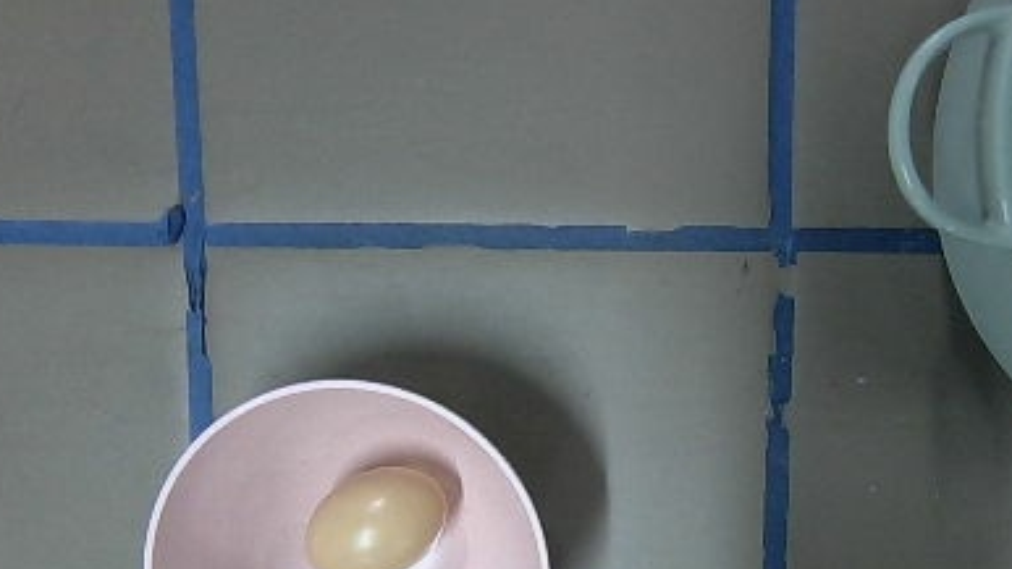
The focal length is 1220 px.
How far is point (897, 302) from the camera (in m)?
0.492
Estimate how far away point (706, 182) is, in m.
0.487
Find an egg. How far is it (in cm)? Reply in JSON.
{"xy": [378, 525], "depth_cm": 47.0}
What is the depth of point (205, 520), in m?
0.466
